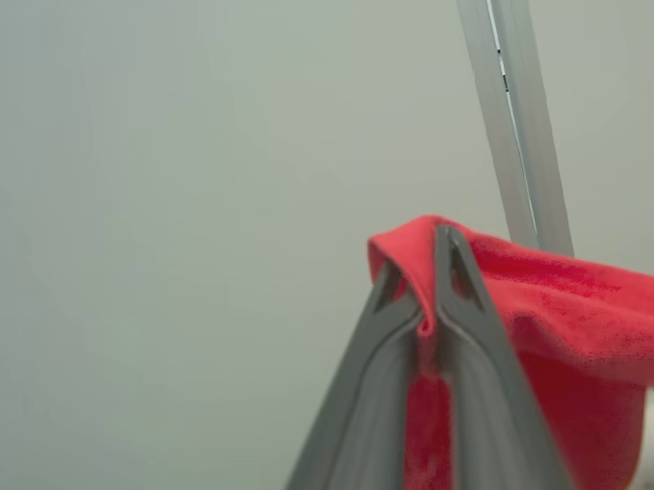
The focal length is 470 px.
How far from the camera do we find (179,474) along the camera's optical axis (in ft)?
1.941

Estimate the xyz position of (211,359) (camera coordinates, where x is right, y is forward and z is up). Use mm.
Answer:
(-124, 553, -125)

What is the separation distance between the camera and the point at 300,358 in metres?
0.550

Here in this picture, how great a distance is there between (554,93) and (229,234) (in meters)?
0.379

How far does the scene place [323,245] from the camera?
51.6 cm

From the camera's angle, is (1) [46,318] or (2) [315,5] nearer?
(2) [315,5]

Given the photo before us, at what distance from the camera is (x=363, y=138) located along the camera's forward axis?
1.590 feet

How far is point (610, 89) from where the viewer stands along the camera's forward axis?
461mm

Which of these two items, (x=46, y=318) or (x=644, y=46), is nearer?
(x=644, y=46)

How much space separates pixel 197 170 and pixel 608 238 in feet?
1.521

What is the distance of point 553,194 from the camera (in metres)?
0.497

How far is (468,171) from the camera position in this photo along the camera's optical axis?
0.489 metres

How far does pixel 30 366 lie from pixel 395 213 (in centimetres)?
42.2

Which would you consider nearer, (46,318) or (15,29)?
(15,29)

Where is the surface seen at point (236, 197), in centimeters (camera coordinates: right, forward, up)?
(-9.1, 50.6, 4.9)

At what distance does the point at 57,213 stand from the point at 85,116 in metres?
0.101

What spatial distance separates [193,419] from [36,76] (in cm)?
39.0

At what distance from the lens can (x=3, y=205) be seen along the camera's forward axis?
20.25 inches

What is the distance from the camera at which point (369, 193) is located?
0.499m

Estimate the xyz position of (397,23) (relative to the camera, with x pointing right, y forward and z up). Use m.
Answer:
(0.069, 0.454, 0.223)

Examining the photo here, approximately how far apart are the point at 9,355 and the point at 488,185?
0.543 meters
